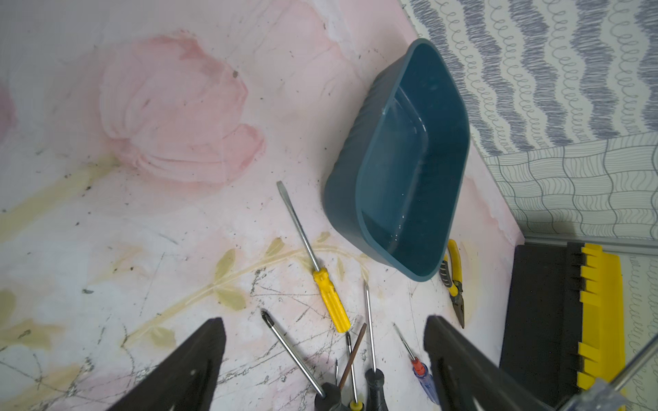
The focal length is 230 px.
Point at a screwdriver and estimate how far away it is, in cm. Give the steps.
Location: (320, 276)
Opposite edges: (278, 181), (345, 331)
Size in pixels = √((345 − 278)² + (331 − 181)²) = 164 px
Physical size ≈ 16.0 cm
Distance from the camera = focal length × physical size / size in pixels = 230 × 16.0 / 164 = 22.4 cm
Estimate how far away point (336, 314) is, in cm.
23.8
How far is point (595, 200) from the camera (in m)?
0.539
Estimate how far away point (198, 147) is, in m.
0.181
